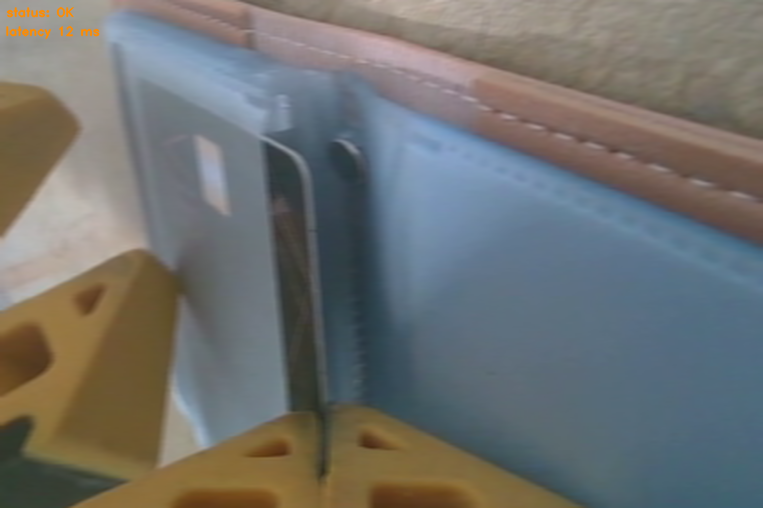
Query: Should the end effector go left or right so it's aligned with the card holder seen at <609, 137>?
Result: right
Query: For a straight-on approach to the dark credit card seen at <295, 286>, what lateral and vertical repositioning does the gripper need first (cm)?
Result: left by 0.5cm, up by 1.6cm
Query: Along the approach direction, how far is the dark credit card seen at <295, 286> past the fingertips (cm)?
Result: 1.4cm
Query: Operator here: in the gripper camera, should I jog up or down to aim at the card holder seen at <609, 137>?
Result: up
